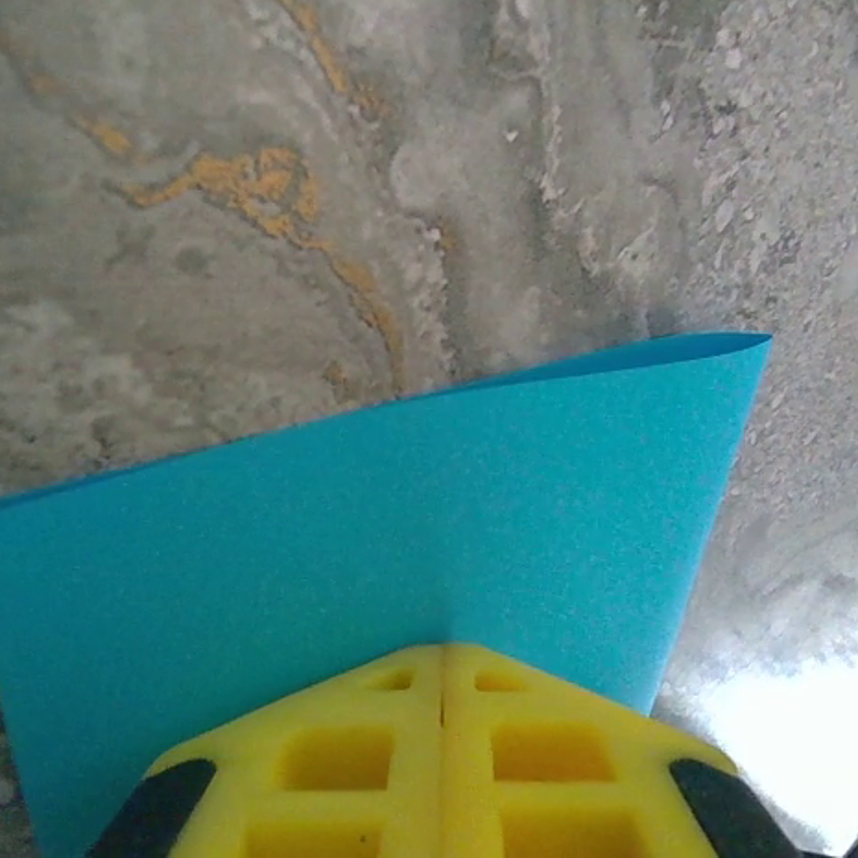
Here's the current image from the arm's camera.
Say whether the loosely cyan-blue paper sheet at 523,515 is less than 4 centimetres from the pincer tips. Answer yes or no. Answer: Yes
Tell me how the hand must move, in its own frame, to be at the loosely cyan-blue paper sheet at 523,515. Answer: 1.0 centimetres right, then 2.3 centimetres up, then 0.6 centimetres forward
